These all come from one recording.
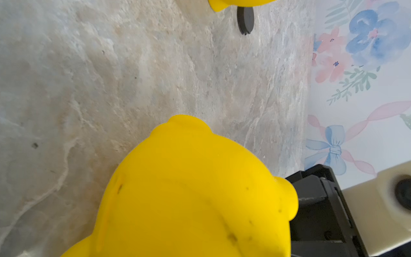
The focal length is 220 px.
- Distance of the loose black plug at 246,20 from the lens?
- 268mm or so.
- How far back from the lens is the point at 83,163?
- 115mm or so.
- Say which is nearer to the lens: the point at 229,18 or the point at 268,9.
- Should be the point at 229,18.
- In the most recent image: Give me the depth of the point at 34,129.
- That's 96mm.
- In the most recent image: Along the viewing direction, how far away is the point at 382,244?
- Somewhere near 161mm.
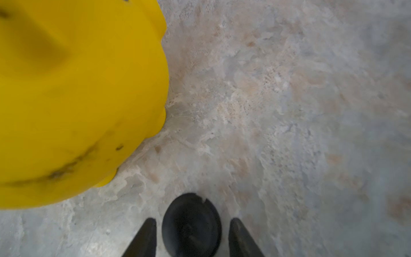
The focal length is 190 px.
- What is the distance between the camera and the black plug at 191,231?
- The depth is 112mm.
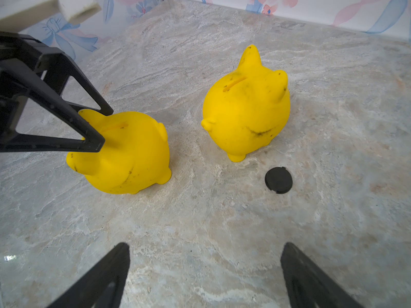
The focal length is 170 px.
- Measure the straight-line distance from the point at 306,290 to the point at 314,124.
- roughly 255mm
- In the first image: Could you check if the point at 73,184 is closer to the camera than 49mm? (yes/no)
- No
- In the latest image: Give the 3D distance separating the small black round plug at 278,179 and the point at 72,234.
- 311mm
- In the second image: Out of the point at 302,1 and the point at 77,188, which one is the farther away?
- Looks like the point at 302,1.
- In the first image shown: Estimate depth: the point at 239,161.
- Roughly 94mm from the viewpoint.
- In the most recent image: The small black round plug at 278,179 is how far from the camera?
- Close to 237mm.
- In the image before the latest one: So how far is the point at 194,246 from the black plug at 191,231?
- My estimate is 8mm.
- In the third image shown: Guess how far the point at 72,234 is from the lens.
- Close to 260mm.
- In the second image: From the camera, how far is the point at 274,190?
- Roughly 116mm from the viewpoint.
